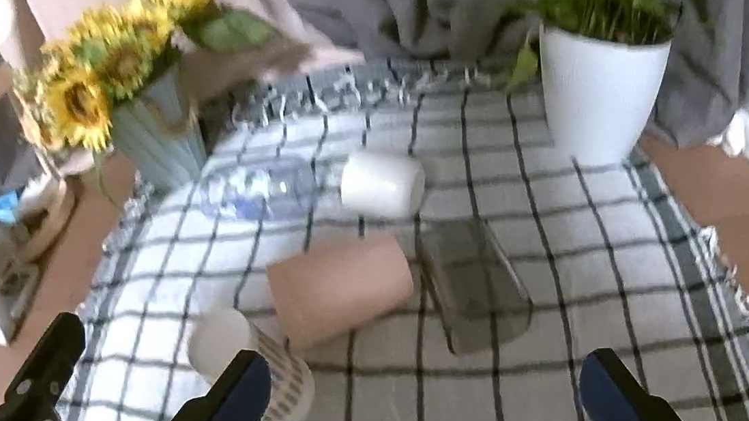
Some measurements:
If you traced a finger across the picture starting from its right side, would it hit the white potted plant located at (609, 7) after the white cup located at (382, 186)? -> no
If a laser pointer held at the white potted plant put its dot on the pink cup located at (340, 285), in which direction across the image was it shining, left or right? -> left
